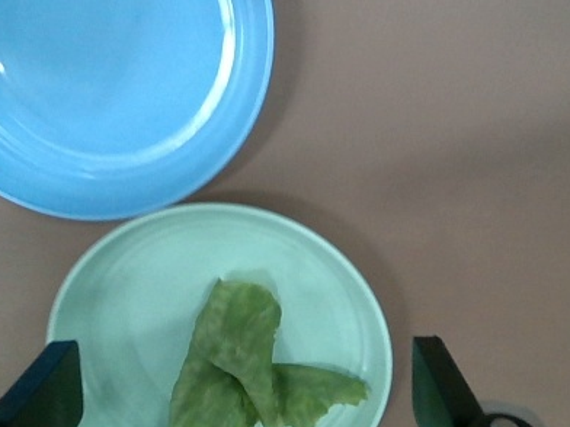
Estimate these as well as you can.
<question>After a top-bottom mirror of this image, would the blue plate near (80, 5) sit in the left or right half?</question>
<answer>left</answer>
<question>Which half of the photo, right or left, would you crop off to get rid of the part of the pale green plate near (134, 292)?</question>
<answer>left</answer>
